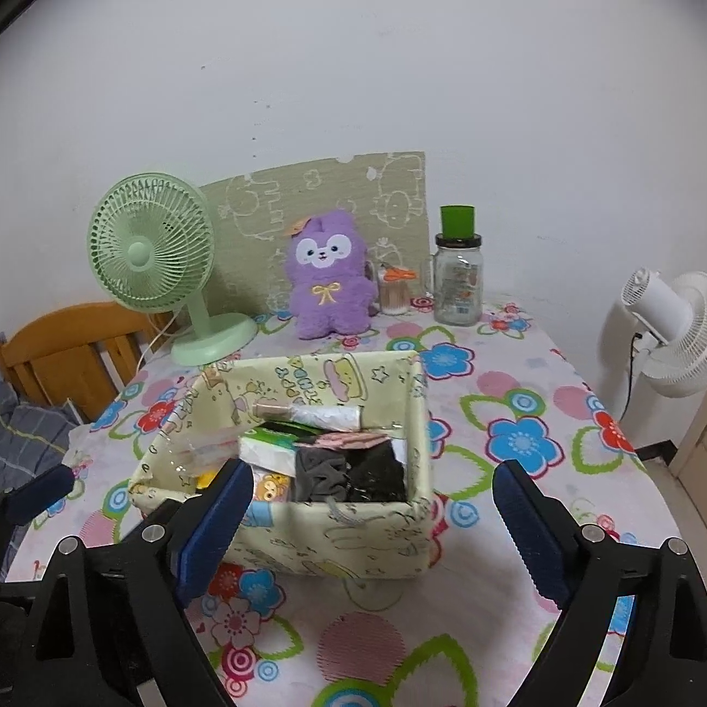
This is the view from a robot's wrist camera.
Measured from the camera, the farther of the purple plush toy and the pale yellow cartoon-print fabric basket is the purple plush toy.
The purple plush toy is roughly 124 mm across.
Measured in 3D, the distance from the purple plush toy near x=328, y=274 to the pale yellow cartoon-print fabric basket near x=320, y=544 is 414 mm.
